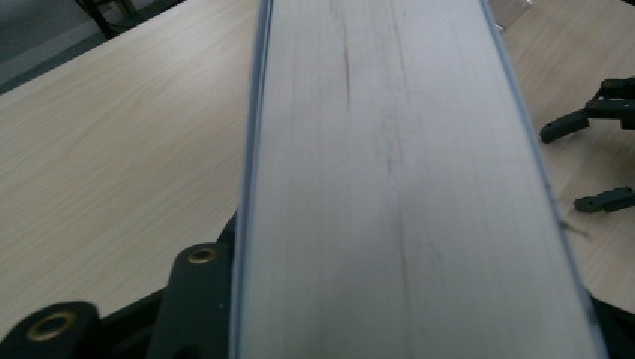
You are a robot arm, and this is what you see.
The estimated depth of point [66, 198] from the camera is 0.295m.
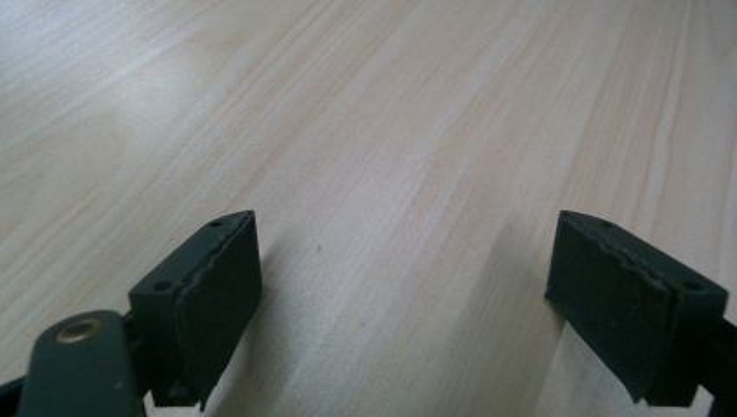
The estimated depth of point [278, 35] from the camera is 0.154m.
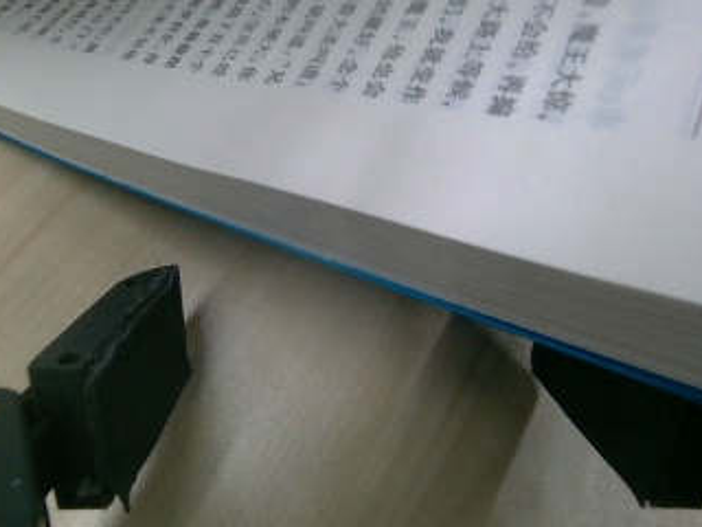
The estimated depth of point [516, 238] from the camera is 0.066m.
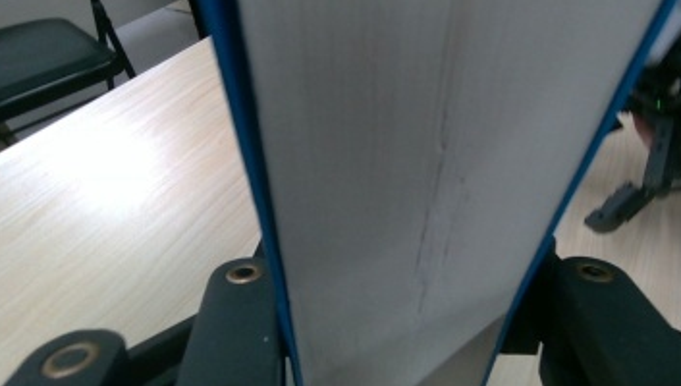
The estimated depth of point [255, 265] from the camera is 0.079m.
